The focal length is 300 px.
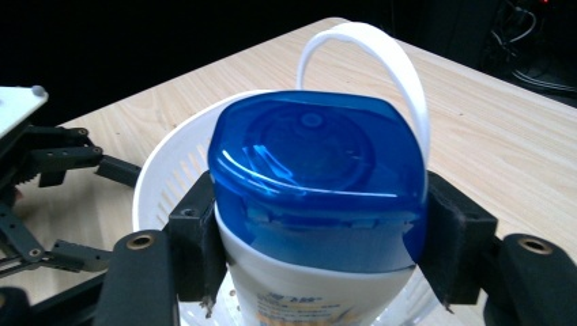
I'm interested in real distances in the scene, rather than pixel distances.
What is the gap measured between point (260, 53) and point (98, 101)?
1.598 ft

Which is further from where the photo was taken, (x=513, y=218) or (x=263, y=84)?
(x=263, y=84)

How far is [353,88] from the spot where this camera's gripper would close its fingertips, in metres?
0.272

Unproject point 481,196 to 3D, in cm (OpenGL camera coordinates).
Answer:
(15.8, -2.7, -24.0)

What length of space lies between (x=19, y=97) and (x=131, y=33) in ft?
1.914

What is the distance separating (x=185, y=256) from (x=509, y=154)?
0.299 metres

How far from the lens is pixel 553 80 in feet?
4.096

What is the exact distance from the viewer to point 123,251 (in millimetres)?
63

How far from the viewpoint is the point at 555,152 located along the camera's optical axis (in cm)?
26.1

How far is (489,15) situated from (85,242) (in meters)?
1.242

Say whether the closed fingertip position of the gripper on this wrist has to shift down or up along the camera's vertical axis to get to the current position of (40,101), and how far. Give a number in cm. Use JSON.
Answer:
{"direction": "up", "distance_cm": 4.7}

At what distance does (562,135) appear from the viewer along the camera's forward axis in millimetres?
274

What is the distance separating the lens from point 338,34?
0.127m

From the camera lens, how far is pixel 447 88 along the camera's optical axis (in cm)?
33.8

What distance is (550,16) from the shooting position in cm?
122.6

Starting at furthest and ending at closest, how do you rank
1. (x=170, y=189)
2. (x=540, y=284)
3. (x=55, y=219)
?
(x=55, y=219) → (x=170, y=189) → (x=540, y=284)

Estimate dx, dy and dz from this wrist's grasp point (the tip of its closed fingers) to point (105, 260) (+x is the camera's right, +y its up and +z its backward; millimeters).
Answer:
(-140, -64, -99)

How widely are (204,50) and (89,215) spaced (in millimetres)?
648

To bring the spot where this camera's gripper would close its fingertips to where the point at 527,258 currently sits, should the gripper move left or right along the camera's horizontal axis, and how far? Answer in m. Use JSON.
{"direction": "right", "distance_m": 0.040}

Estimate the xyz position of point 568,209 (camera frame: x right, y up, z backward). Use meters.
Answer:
(0.213, -0.036, -0.224)

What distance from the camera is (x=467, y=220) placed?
0.224ft

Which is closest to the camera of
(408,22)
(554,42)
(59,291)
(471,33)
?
(59,291)

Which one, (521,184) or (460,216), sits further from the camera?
(521,184)

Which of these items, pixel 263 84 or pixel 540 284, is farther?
pixel 263 84

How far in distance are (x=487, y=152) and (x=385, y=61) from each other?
0.705ft

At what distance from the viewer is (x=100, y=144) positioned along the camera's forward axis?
34.0cm

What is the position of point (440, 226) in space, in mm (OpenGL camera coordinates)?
(40, -17, -77)
